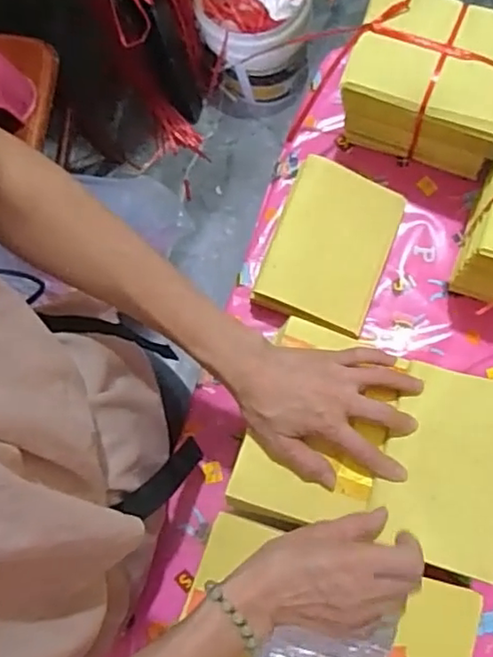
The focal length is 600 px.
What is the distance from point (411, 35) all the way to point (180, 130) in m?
1.049

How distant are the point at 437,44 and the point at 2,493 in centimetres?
51.3

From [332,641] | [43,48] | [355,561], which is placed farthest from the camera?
[43,48]

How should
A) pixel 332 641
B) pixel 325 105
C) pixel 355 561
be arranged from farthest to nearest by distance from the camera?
1. pixel 325 105
2. pixel 332 641
3. pixel 355 561

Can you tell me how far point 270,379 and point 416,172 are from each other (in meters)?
0.332

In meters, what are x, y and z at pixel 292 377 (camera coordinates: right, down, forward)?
(0.041, 0.040, 0.485)

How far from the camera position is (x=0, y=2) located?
1.524 meters

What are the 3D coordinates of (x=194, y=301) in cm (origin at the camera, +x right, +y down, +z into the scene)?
(-3.4, -1.9, 45.8)

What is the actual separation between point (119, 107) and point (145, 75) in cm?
10.1

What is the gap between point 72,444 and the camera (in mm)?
367

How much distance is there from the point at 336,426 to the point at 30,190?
27.5 cm

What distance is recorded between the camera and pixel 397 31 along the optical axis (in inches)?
21.83

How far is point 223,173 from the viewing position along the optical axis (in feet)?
4.978

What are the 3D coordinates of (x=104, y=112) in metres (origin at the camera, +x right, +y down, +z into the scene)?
(-0.333, -0.531, 1.575)

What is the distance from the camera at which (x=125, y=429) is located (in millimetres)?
504

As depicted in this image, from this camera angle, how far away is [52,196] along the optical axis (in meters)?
0.413

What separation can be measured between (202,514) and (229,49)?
1.051 m

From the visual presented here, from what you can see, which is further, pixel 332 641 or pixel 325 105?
pixel 325 105

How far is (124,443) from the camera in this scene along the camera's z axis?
499 mm

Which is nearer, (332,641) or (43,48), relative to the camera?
(332,641)

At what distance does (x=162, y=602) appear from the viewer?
59.2 centimetres

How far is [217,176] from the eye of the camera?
1.516m

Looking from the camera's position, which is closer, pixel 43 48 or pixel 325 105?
pixel 325 105
